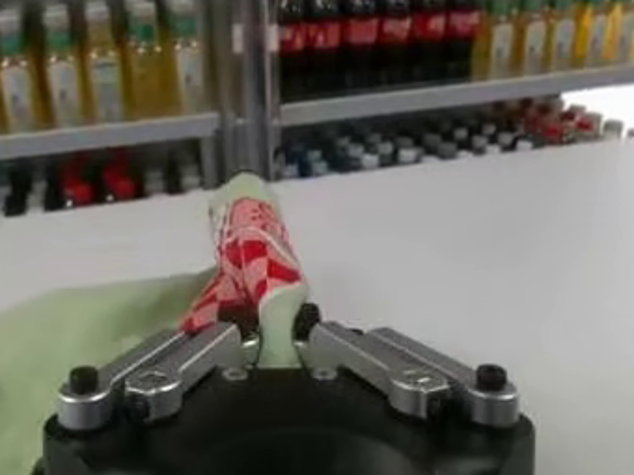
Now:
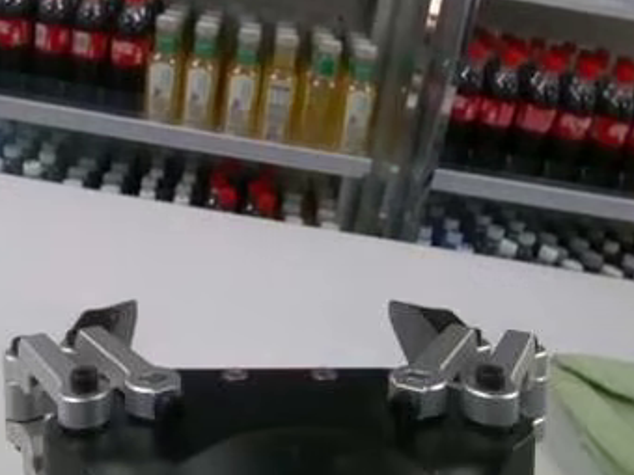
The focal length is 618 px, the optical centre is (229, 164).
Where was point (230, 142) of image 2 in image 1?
[69, 135]
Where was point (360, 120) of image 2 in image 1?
[195, 77]
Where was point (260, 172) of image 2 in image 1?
[112, 157]
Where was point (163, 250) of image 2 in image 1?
out of view
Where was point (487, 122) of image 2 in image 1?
[318, 46]
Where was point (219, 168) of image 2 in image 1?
[69, 166]
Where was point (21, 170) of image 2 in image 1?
out of view
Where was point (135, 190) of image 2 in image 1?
out of view
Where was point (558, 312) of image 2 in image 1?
[421, 212]
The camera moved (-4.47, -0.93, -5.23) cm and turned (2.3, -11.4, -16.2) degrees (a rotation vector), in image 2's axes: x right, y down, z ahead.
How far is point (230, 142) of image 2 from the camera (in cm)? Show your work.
In image 1: (69, 135)
Lens distortion: small
Without the rotation = (69, 135) rotated by (-2.3, 11.4, 16.2) degrees = (204, 135)
Parallax in x = 204 - 230 = -26 px
Pixels from centre = 204 - 229 = -25 px
Depth = (focal length * move right - pixels from centre * move ahead) / parallax = (618 * (-4.47) - (-25) * (-5.23)) / (-26) = (-2762.46 - 130.75) / (-26) = -2893.21 / (-26) = 111.3 cm
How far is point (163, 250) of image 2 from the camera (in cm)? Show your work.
In image 1: out of view, so can't triangulate
Depth ~ 51.3 cm
